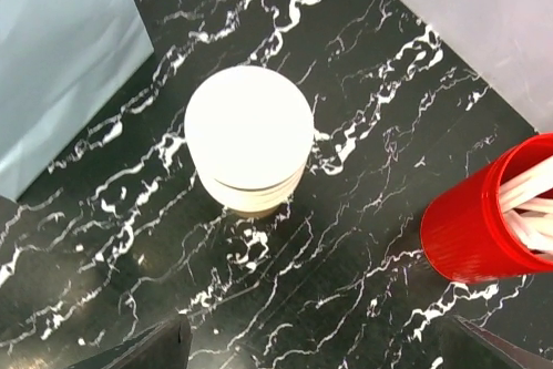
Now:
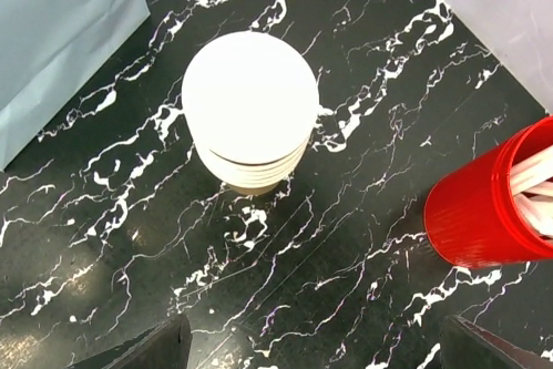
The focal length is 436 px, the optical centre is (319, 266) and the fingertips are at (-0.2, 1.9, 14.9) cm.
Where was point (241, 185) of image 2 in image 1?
[242, 209]
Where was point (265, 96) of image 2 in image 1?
[262, 126]
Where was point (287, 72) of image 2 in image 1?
[281, 103]
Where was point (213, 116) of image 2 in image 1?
[214, 146]
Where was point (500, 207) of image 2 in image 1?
[491, 224]
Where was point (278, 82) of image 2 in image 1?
[274, 112]
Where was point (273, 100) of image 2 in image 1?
[270, 129]
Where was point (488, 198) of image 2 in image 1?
[479, 216]
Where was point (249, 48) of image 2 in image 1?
[246, 81]
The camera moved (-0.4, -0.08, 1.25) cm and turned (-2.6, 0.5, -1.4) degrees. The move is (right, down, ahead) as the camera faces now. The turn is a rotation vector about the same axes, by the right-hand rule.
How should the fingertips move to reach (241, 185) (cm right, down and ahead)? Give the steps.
Match in image 1: (242, 209)
Lens distortion: small
Corrected for the turn = (242, 209) rotated by (2.6, -0.5, 1.4) degrees = (239, 187)
Disparity in x = 239 − 241 = -2 px, too small to triangulate
Depth ≈ 33.5 cm
Right of the camera = (x − centre x) × depth ÷ focal length = (241 − 319) × 33.5 ÷ 436 = -6.0 cm
Down from the camera = (y − centre y) × depth ÷ focal length = (185 − 266) × 33.5 ÷ 436 = -6.2 cm
Offset = (right, down, depth) − fingertips = (-6.0, -6.2, 33.5) − (-0.2, 1.9, 14.9) = (-5.8, -8.1, 18.6) cm
Is that point where the fingertips would close? no
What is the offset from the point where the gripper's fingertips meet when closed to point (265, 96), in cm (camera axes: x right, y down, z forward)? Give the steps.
Match in image 1: (262, 126)
Lens distortion: small
Corrected for the turn = (262, 126) rotated by (2.6, -0.5, 1.4) degrees = (261, 102)
Disparity in y = 102 − 96 = 6 px, too small to triangulate
Depth ≈ 28.3 cm
Right of the camera = (x − centre x) × depth ÷ focal length = (265 − 319) × 28.3 ÷ 436 = -3.5 cm
Down from the camera = (y − centre y) × depth ÷ focal length = (96 − 266) × 28.3 ÷ 436 = -11.0 cm
Offset = (right, down, depth) − fingertips = (-3.5, -11.0, 28.3) − (-0.2, 1.9, 14.9) = (-3.3, -12.9, 13.4) cm
Is that point where the fingertips would close? no
